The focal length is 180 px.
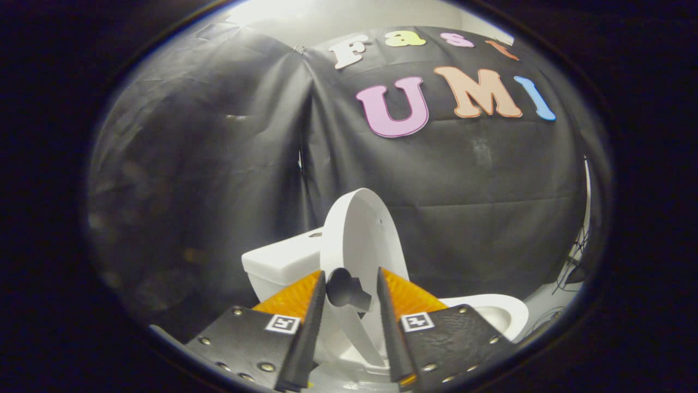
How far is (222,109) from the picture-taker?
45.3 cm

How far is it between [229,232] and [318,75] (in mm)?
1063

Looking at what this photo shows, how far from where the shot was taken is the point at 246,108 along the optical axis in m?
0.524

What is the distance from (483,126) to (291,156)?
0.796m

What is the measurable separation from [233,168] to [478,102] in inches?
37.98

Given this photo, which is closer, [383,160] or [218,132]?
[218,132]

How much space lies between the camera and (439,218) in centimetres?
65.1

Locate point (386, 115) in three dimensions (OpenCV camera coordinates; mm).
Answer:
(147, -450, 698)

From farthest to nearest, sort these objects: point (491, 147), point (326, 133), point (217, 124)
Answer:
point (326, 133) → point (491, 147) → point (217, 124)

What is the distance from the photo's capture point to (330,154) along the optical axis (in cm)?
79.3

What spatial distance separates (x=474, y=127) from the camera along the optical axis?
1.718ft

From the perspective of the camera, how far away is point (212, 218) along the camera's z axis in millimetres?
424

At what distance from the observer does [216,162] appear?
44.6 cm

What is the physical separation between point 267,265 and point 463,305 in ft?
0.737

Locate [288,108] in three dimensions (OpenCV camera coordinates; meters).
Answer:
(-0.293, -0.484, 0.655)

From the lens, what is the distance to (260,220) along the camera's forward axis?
0.532m

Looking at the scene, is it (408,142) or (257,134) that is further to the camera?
(408,142)

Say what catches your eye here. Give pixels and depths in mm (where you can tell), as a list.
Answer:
- dark knob (346,289)
- bowl (501,311)
- tank (281,262): 205 mm
- black cloth wall (218,164): 450 mm
